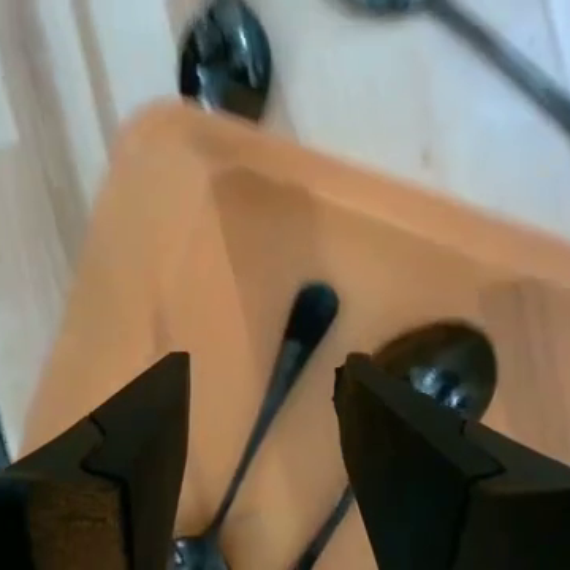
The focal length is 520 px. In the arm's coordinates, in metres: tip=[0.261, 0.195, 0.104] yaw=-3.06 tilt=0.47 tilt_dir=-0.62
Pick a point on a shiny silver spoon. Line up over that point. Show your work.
Shiny silver spoon: pixel (227, 46)
Where the gripper would land: (334, 319)
Error right in the picture ~ -0.041 m
Error up in the picture ~ 0.109 m
Picture right, in the arm's axes = (cos(yaw), sin(yaw)) = (cos(-3.06), sin(-3.06)) = (-0.997, -0.082)
Picture up, in the arm's axes = (-sin(yaw), cos(yaw)) = (0.082, -0.997)
Move = error right * picture right + error up * picture up = -0.041 * (-0.997, -0.082) + 0.109 * (0.082, -0.997) = (0.050, -0.105) m
New position = tip + move = (0.261, 0.195) + (0.050, -0.105) = (0.311, 0.090) m
Distance to move = sqrt(0.050**2 + (-0.105)**2) = 0.116 m
Already lined up (within 0.02 m)? 0.116 >= 0.02, so no
